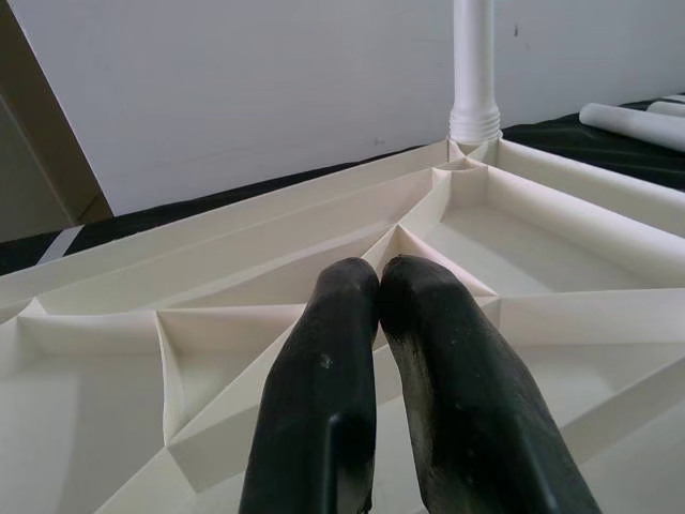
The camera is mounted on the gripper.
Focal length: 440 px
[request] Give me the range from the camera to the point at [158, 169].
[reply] 0.493 metres
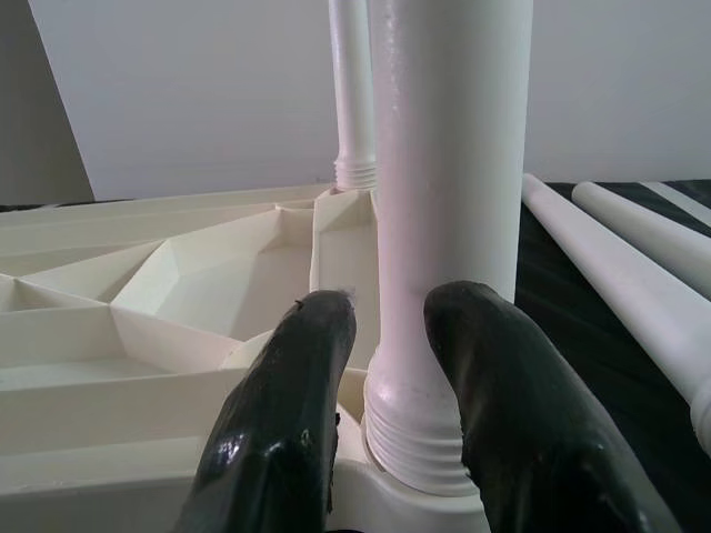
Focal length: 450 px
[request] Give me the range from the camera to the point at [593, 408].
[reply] 0.063 metres
